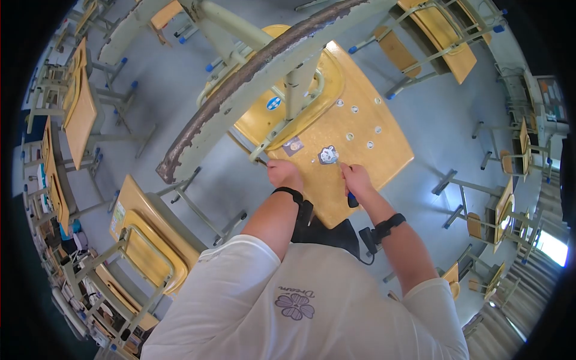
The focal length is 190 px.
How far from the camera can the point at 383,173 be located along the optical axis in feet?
1.844

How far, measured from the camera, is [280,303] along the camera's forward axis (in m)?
0.184

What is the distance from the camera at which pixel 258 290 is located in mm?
197

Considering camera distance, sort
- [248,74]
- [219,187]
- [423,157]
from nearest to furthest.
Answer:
[248,74] → [219,187] → [423,157]

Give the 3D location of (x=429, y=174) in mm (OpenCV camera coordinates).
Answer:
(1388, -73, 1539)

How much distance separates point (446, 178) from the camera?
61.26 inches

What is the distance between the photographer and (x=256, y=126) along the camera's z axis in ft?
1.660

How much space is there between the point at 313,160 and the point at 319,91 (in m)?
0.203

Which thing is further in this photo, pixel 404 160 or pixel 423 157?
pixel 423 157

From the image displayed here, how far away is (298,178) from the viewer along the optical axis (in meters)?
0.506

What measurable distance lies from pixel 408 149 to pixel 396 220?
13.15 inches

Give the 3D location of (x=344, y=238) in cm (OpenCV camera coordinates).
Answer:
(17.7, 20.8, 62.5)

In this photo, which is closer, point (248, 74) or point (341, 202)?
point (248, 74)

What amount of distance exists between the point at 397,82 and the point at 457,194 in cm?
153.5

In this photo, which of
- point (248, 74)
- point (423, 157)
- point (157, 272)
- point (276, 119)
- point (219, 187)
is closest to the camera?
point (248, 74)

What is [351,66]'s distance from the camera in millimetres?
493

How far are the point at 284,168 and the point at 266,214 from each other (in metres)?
0.207

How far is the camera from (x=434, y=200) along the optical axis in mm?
1584

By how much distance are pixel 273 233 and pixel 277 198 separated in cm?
8.3

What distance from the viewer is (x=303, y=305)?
0.190m

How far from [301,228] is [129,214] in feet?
2.193

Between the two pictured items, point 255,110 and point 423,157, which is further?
point 423,157

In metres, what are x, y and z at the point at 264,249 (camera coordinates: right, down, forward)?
(-0.046, 0.103, 0.264)
